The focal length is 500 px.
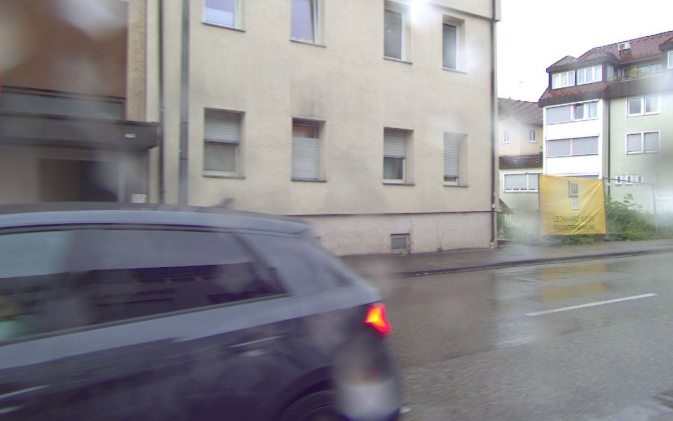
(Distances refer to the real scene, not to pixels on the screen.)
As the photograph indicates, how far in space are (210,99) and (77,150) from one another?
8.34 ft

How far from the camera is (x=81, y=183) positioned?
8.83 metres

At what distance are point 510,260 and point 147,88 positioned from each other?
841 centimetres

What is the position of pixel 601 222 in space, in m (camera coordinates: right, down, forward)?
(8.87, 0.38, 16.72)

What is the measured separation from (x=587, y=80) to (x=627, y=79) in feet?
11.0

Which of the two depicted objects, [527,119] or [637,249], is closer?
[637,249]

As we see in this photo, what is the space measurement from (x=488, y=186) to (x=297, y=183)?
19.0 ft

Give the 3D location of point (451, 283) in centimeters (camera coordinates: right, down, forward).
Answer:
(300, 182, 1305)

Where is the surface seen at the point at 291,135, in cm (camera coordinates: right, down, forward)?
(-99, -160, 1090)

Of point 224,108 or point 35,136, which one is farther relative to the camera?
point 224,108

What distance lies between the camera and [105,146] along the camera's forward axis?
8.80 meters

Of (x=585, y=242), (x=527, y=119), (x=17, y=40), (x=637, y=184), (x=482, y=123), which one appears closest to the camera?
(x=17, y=40)

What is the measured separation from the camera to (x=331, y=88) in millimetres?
11017

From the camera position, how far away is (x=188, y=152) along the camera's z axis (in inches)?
373

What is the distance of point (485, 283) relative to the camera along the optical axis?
44.6ft

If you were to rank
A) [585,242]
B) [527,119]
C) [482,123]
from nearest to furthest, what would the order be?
[482,123]
[585,242]
[527,119]

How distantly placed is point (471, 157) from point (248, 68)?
6511mm

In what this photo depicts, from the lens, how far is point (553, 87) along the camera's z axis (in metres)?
42.8

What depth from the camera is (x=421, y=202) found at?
40.7ft

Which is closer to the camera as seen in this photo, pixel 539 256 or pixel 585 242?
pixel 539 256

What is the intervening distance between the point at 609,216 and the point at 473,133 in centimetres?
753

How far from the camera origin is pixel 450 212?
13.0 metres

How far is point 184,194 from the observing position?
9.26 metres
